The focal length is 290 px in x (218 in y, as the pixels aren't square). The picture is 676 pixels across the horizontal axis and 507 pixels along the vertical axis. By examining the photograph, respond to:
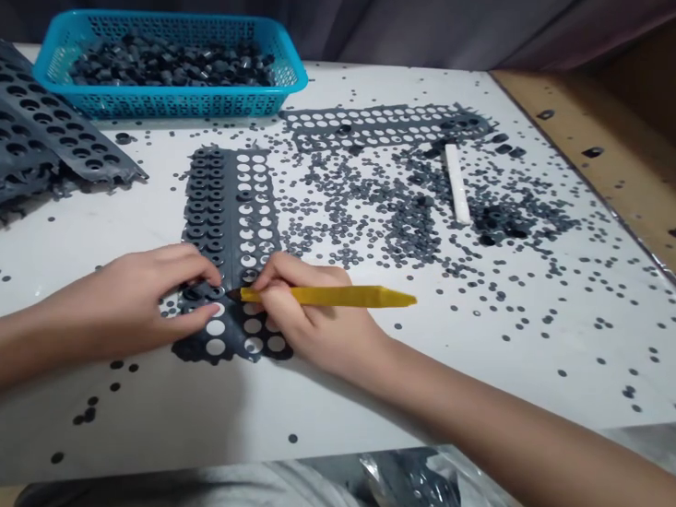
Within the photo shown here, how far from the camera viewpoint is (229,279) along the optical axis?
0.775 feet

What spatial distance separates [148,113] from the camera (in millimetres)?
256

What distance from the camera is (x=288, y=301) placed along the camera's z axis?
7.20 inches

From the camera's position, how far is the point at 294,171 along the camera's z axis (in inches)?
12.17

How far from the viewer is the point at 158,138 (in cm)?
26.3

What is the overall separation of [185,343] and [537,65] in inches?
28.86

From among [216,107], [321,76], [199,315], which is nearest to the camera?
[199,315]

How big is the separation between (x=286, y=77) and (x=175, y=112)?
0.15m

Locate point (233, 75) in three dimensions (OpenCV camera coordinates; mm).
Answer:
(-112, -272, 279)

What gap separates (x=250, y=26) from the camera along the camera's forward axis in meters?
0.32

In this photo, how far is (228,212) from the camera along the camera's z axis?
0.856ft

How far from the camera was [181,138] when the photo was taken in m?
0.27

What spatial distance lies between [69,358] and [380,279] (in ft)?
0.80

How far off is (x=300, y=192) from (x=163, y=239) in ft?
0.51

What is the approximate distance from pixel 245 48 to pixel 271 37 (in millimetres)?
40

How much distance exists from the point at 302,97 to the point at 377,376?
1.358 feet

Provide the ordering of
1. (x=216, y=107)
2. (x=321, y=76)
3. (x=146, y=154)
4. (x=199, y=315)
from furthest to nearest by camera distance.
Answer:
1. (x=321, y=76)
2. (x=216, y=107)
3. (x=146, y=154)
4. (x=199, y=315)

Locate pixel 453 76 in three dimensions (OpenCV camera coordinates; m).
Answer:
(0.185, -0.380, 0.487)

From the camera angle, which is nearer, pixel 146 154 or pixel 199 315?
pixel 199 315

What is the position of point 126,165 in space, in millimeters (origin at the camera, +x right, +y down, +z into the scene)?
(-193, -107, 216)

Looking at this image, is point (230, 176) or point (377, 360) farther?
point (230, 176)

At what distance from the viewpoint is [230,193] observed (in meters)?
0.27

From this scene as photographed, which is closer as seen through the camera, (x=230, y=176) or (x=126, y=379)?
(x=126, y=379)
